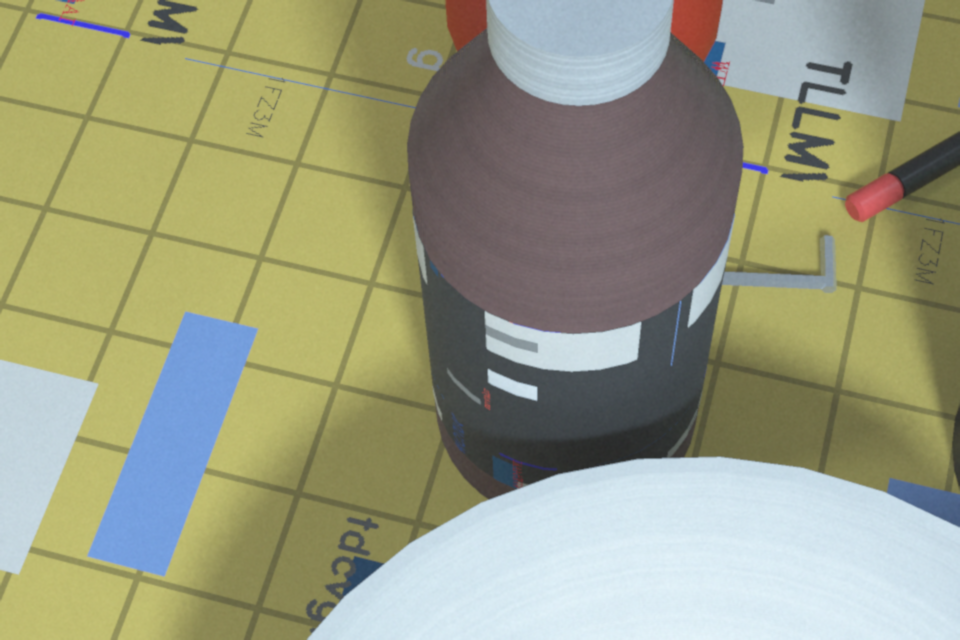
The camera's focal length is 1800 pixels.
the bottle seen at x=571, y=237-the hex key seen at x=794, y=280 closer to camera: The bottle
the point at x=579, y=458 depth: 37.3 centimetres
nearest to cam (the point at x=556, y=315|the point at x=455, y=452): The point at x=556, y=315
